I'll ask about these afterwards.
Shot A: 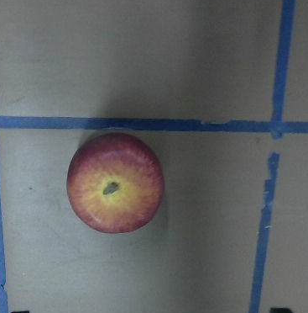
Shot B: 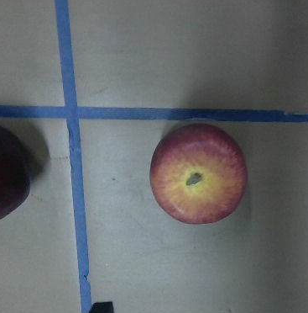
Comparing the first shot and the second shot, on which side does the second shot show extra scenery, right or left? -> Left.
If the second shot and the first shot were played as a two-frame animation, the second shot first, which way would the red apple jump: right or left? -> Left.
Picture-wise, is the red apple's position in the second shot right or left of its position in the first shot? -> Right.
